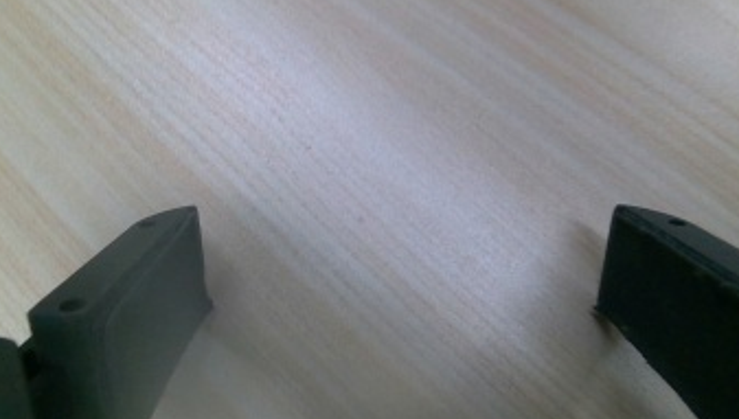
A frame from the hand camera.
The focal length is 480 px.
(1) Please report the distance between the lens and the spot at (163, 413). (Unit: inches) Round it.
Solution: Close to 4in.
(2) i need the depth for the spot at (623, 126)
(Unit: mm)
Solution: 111mm.
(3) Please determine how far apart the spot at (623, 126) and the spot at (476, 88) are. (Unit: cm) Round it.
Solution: Somewhere around 3cm.
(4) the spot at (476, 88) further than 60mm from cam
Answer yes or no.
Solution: Yes.
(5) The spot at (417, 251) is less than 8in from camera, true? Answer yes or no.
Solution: Yes.
